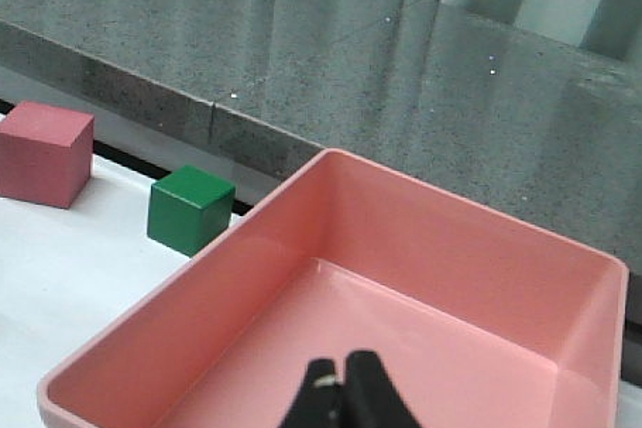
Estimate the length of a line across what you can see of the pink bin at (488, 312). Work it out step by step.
True size ≈ 29.6 cm
Edges: (65, 360), (618, 360)
Size in the image = 618 − 65 = 553 px
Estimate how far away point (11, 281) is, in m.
0.490
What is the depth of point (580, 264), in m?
0.501
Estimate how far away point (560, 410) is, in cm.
46.5
